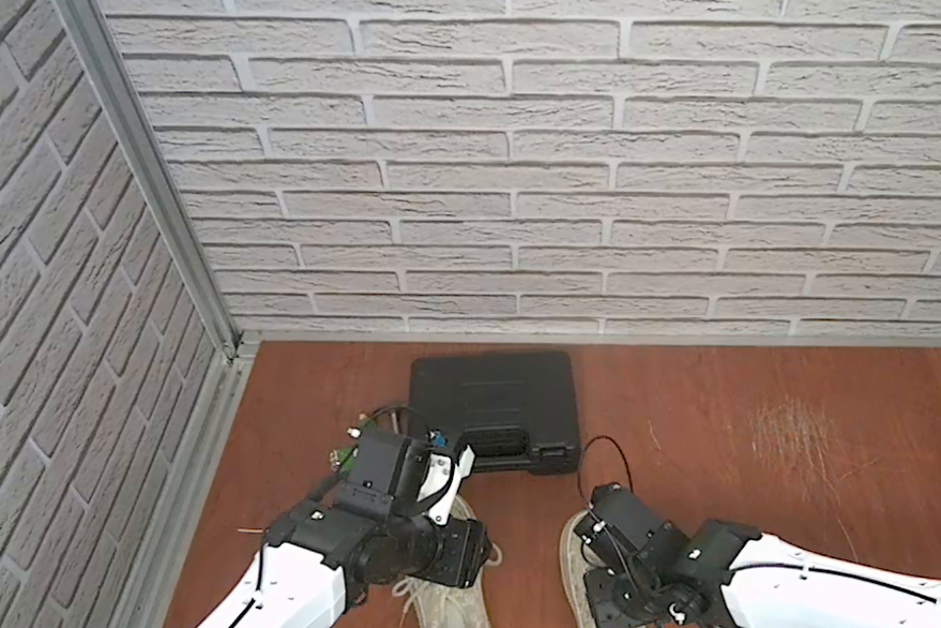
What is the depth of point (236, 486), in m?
1.06
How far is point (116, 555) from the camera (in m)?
0.97
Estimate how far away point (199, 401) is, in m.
1.20
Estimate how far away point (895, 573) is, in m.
0.54
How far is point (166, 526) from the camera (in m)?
1.07
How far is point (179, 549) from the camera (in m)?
1.02
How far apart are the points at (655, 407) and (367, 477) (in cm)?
59.8
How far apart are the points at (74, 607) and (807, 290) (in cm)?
107.5
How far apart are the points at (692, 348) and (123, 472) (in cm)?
82.2
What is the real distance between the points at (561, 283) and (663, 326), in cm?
18.7
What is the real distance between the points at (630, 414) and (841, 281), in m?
0.39
